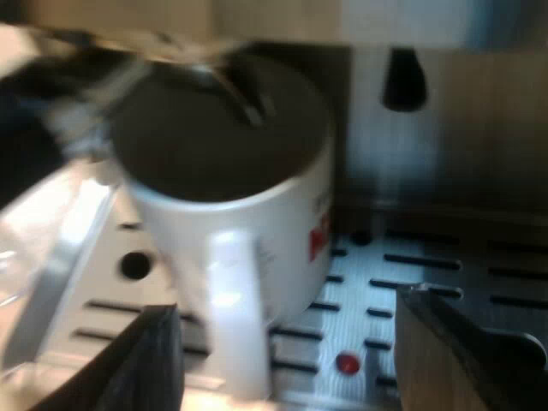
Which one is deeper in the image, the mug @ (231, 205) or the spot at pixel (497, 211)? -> The spot at pixel (497, 211) is further.
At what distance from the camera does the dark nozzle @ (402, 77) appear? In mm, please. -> I'd estimate 151 millimetres.
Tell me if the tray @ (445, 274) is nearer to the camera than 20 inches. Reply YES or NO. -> YES.
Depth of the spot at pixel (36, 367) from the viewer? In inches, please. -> 9.4 inches from the camera.
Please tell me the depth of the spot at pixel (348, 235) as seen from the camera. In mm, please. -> 269 millimetres, roughly.
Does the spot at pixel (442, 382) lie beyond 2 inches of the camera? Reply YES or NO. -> YES.
